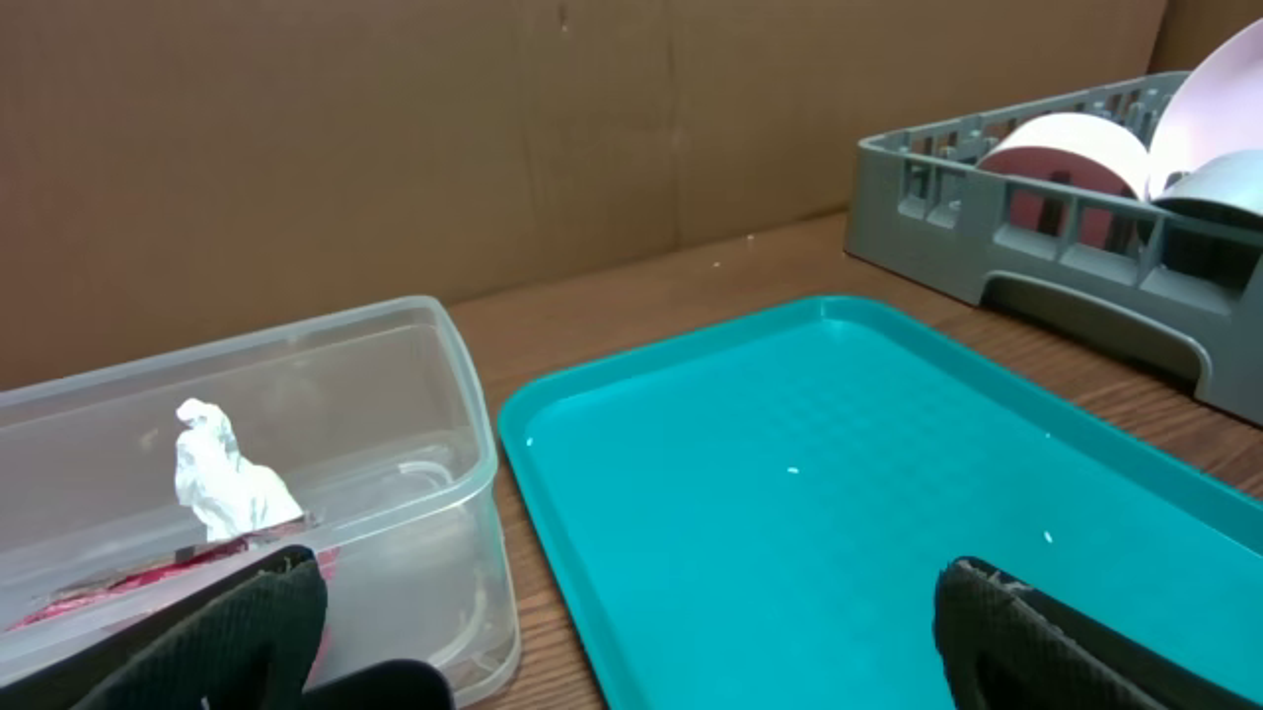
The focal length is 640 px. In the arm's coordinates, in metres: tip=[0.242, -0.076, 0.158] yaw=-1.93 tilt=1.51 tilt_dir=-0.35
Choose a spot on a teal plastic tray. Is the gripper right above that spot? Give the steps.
Teal plastic tray: pixel (778, 460)
Where the gripper would land: below the picture
Gap right in the picture ≈ 0.069 m
Gap up in the picture ≈ 0.223 m
Picture right, in the arm's axes = (cos(yaw), sin(yaw)) = (cos(-1.93), sin(-1.93)) = (-0.352, -0.936)
Picture up, in the arm's axes = (-sin(yaw), cos(yaw)) = (0.936, -0.352)
Move = gap right × picture right + gap up × picture up = 0.069 × (-0.352, -0.936) + 0.223 × (0.936, -0.352) = (0.184, -0.143) m
Goal = tip + move = (0.242, -0.076) + (0.184, -0.143) = (0.426, -0.219) m
Distance to move = √(0.184² + (-0.143)²) = 0.233 m
Lined up (within 0.02 m)? 0.233 ≥ 0.02, so no
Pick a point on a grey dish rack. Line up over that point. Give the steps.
Grey dish rack: pixel (1155, 294)
Where the gripper would land: below the picture
Gap right in the picture ≈ 0.312 m
Gap up in the picture ≈ 0.293 m
Picture right, in the arm's axes = (cos(yaw), sin(yaw)) = (cos(-1.93), sin(-1.93)) = (-0.352, -0.936)
Picture up, in the arm's axes = (-sin(yaw), cos(yaw)) = (0.936, -0.352)
Move = gap right × picture right + gap up × picture up = 0.312 × (-0.352, -0.936) + 0.293 × (0.936, -0.352) = (0.164, -0.395) m
Goal = tip + move = (0.242, -0.076) + (0.164, -0.395) = (0.406, -0.471) m
Distance to move = √(0.164² + (-0.395)²) = 0.428 m
Lined up before the move (within 0.02 m)? 0.428 ≥ 0.02, so no
